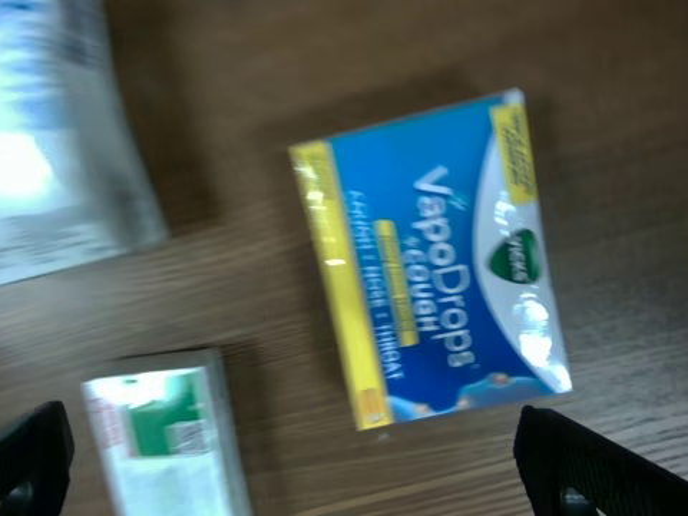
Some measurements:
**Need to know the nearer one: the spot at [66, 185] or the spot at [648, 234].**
spot at [66, 185]

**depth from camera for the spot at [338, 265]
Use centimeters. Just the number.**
16.8

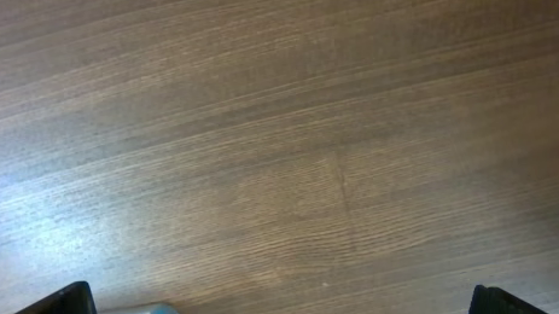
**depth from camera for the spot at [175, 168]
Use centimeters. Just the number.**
36.6

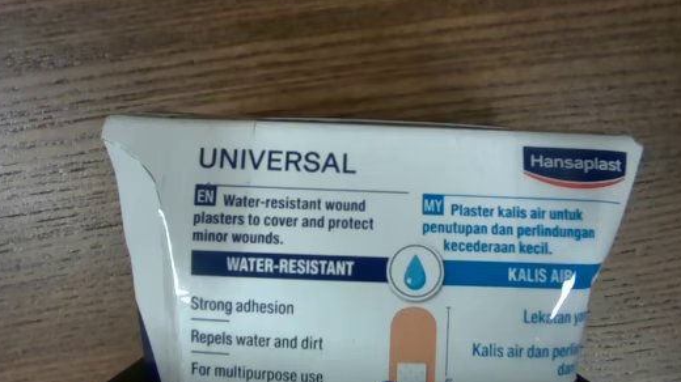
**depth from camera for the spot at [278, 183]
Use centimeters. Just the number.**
6.4

